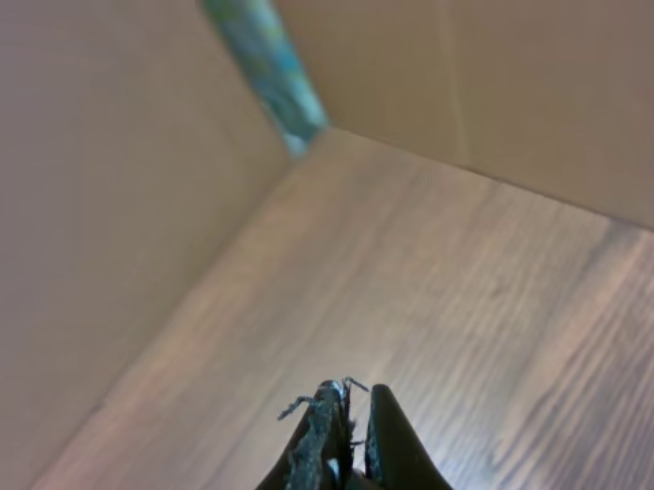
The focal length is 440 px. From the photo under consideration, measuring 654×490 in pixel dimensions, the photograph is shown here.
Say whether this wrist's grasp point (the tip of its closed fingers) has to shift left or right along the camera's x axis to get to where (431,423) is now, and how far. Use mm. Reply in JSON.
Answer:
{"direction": "right", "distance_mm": 82}

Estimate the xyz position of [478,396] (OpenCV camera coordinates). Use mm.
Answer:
(132, 131, 372)

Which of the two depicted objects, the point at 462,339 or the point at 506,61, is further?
the point at 462,339

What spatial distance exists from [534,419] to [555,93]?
266 millimetres

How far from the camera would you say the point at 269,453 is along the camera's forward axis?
0.417m

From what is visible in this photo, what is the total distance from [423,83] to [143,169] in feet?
0.937

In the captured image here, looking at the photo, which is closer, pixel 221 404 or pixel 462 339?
pixel 462 339

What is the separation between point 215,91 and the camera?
473 millimetres

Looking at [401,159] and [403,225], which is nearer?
[403,225]

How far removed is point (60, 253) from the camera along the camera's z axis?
417 mm

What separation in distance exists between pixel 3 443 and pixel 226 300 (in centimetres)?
23.9

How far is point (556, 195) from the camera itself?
0.433 m

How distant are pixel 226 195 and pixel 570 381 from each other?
0.407 meters

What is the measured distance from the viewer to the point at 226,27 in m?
0.454

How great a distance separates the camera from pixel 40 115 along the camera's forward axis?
0.365m

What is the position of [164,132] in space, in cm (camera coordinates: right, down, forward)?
(-15.8, -11.1, 44.8)

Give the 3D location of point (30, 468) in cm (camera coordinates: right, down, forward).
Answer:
(-29.7, 22.6, 47.2)

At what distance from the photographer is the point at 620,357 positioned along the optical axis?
0.344 meters

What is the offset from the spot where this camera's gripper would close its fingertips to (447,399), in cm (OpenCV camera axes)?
(9.8, 10.1, 28.6)

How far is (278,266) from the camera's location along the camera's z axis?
51.8cm

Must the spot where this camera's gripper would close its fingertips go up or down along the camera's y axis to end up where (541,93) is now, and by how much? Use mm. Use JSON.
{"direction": "up", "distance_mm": 159}

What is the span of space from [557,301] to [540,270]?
34 mm

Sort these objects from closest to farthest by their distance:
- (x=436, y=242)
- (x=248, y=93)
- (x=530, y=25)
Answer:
(x=530, y=25) < (x=436, y=242) < (x=248, y=93)

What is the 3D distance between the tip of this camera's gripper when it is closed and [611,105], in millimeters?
327

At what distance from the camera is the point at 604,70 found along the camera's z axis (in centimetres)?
29.2

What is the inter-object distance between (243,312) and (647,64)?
1.408 feet

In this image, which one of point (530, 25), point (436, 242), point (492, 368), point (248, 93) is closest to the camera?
point (530, 25)
